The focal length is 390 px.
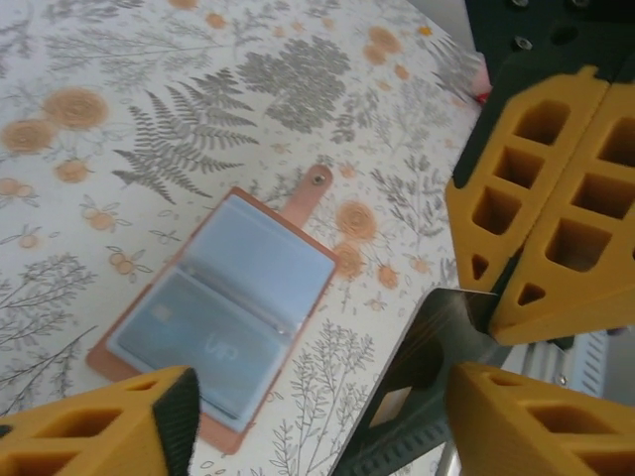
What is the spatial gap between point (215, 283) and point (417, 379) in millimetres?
202

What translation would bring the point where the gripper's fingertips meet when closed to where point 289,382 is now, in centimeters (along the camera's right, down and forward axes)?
(-1.8, 6.2, 16.9)

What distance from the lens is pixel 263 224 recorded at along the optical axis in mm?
294

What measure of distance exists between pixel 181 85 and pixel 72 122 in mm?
95

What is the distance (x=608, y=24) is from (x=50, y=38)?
0.375 metres

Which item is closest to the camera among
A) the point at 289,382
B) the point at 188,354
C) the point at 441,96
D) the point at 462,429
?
the point at 462,429

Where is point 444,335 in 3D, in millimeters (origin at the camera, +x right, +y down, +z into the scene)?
(27, 20, 82)

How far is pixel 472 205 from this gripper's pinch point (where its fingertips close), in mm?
60

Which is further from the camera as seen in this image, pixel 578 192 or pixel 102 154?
pixel 102 154

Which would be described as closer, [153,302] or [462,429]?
[462,429]

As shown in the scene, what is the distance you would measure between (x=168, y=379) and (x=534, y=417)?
0.235ft

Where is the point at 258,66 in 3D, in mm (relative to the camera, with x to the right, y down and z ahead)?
(-54, -170, 385)

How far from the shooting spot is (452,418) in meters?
0.088

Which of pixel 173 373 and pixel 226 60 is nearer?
pixel 173 373

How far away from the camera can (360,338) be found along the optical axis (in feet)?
0.969

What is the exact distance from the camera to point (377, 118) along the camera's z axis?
417mm

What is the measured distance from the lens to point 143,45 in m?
0.345

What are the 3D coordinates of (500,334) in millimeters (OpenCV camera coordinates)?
(47, 24, 98)

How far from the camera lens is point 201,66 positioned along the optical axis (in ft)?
1.175

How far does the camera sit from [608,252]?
82mm

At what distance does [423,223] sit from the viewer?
37.2 centimetres

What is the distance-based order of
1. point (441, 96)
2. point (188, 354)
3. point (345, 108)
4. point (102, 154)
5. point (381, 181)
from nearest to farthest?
1. point (188, 354)
2. point (102, 154)
3. point (381, 181)
4. point (345, 108)
5. point (441, 96)

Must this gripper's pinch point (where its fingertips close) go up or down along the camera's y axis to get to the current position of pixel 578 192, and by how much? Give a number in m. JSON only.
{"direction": "up", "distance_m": 0.045}

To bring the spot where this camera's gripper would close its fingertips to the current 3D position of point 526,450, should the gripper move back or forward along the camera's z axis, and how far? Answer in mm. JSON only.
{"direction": "back", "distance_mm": 35}

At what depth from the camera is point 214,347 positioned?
0.245 m

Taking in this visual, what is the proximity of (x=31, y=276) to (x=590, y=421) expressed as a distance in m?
0.275

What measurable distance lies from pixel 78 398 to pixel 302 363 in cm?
20.8
